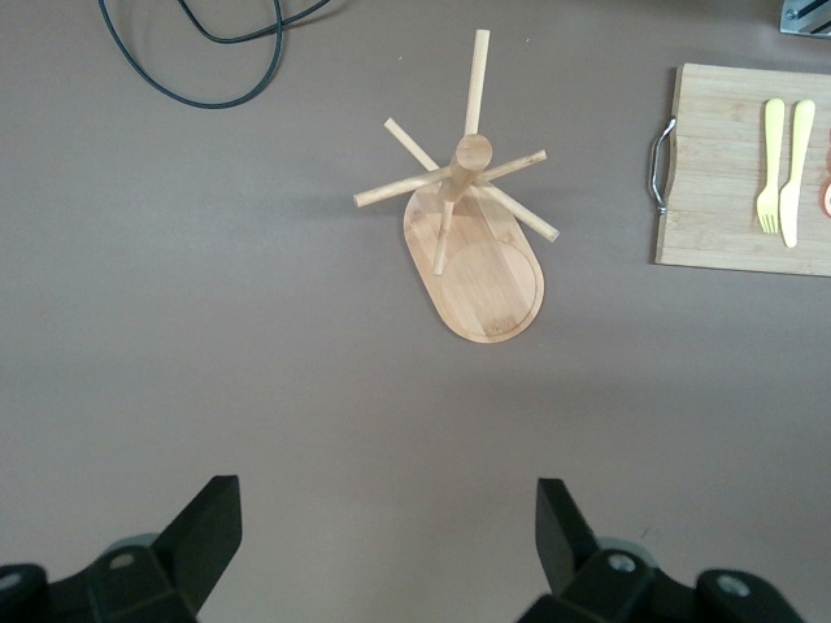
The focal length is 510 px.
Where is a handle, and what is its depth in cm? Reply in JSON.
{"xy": [803, 116], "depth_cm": 59.8}
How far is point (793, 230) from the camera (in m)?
0.616
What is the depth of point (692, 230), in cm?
61.7
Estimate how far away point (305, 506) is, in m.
0.658
